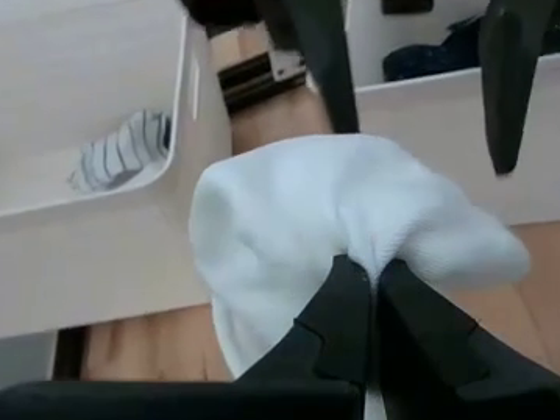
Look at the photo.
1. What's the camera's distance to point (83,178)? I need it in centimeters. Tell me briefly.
Seen from the camera, point (83,178) lies at a depth of 65.3 cm.
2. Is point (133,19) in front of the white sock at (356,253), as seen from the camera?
no
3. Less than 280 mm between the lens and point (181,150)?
no
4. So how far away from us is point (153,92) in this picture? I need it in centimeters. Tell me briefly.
From where the picture was taken, point (153,92) is about 62.4 cm away.
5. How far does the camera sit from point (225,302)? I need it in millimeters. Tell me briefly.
Along the camera's viewing axis, point (225,302) is 122 mm out.
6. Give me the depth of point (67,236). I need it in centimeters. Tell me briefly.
The z-distance from the camera to point (67,236) is 39.2 cm.
